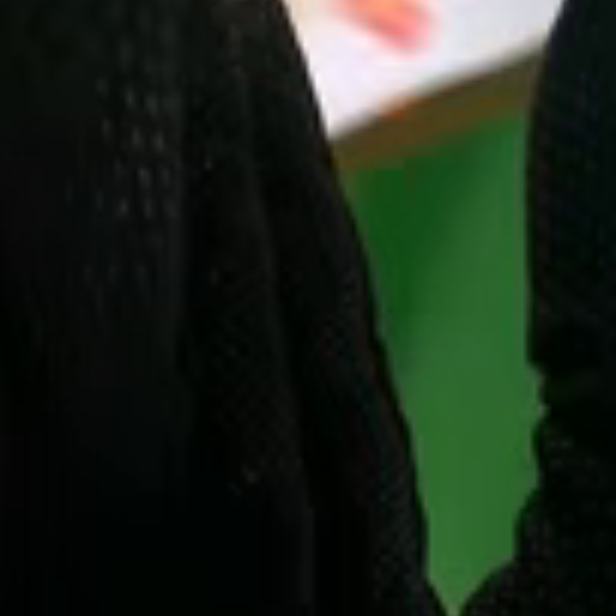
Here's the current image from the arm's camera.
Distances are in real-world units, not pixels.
The segment joining the spot at (407, 51) and the spot at (546, 21) has a length of 75 millimetres.
The distance between the camera and the spot at (377, 147) comes out to 461 millimetres.
The z-distance from the camera to the spot at (407, 51) is 377 millimetres.
The range from the camera to the spot at (546, 21) is 386 millimetres.
The scene depth at the spot at (395, 3) is 340 millimetres.
